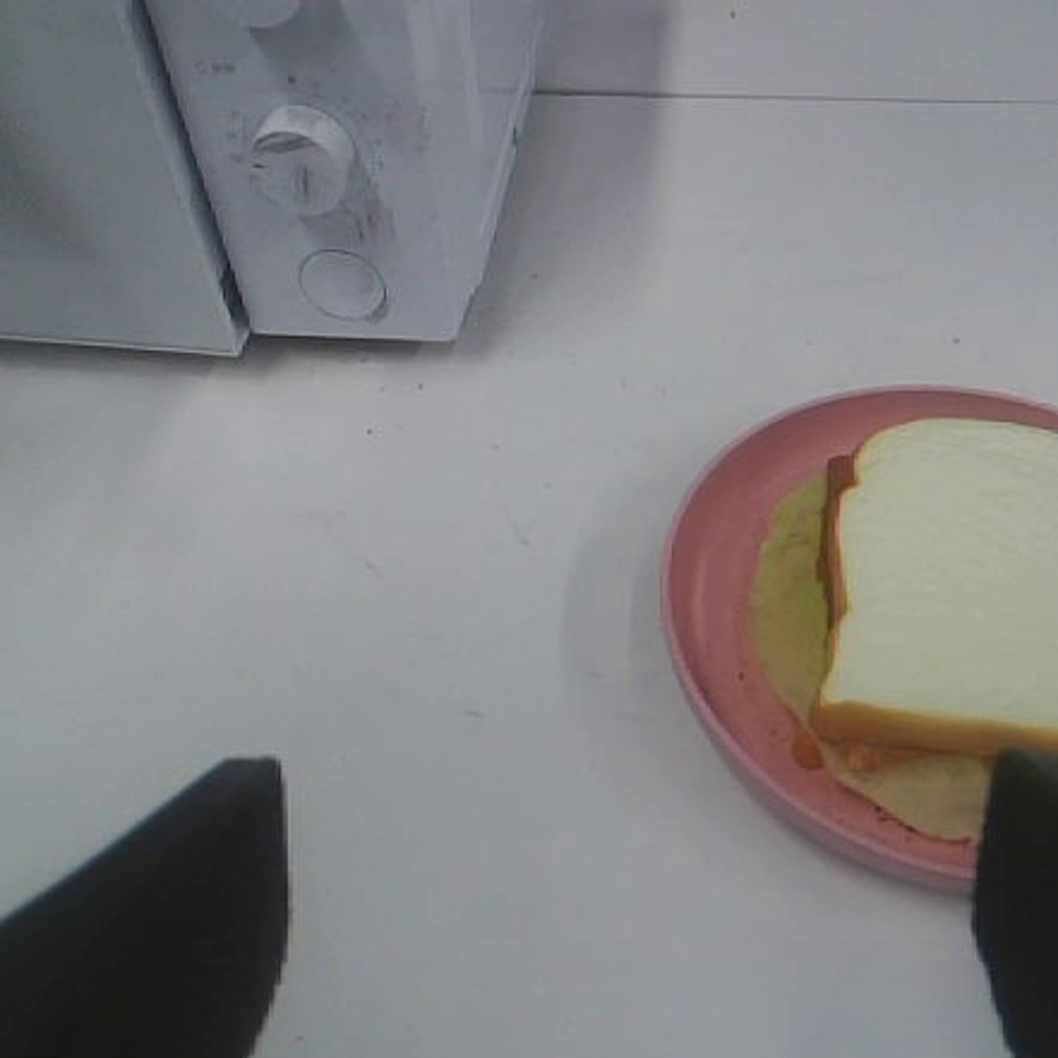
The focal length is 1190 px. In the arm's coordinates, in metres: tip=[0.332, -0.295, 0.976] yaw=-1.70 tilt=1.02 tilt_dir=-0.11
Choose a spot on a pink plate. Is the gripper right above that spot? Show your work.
Pink plate: at (706, 579)
Going straight down, the gripper lands: below the image
Error right in the image ≈ 0.029 m
Error up in the image ≈ 0.206 m
Image right, in the arm's axes = (cos(yaw), sin(yaw)) = (cos(-1.70), sin(-1.70)) = (-0.129, -0.992)
Image up, in the arm's axes = (-sin(yaw), cos(yaw)) = (0.992, -0.129)
Move = error right × image right + error up × image up = 0.029 × (-0.129, -0.992) + 0.206 × (0.992, -0.129) = (0.201, -0.055) m
Goal = tip + move = (0.332, -0.295) + (0.201, -0.055) = (0.533, -0.350) m
Distance to move = √(0.201² + (-0.055)²) = 0.208 m
Lined up (within 0.02 m)? 0.208 ≥ 0.02, so no
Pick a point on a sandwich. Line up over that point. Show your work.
Sandwich: at (994, 588)
Going straight down, the gripper lands: below the image
Error right in the image ≈ 0.119 m
Error up in the image ≈ 0.175 m
Image right, in the arm's axes = (cos(yaw), sin(yaw)) = (cos(-1.70), sin(-1.70)) = (-0.129, -0.992)
Image up, in the arm's axes = (-sin(yaw), cos(yaw)) = (0.992, -0.129)
Move = error right × image right + error up × image up = 0.119 × (-0.129, -0.992) + 0.175 × (0.992, -0.129) = (0.158, -0.141) m
Goal = tip + move = (0.332, -0.295) + (0.158, -0.141) = (0.490, -0.436) m
Distance to move = √(0.158² + (-0.141)²) = 0.212 m
Already lined up (within 0.02 m)? 0.212 ≥ 0.02, so no
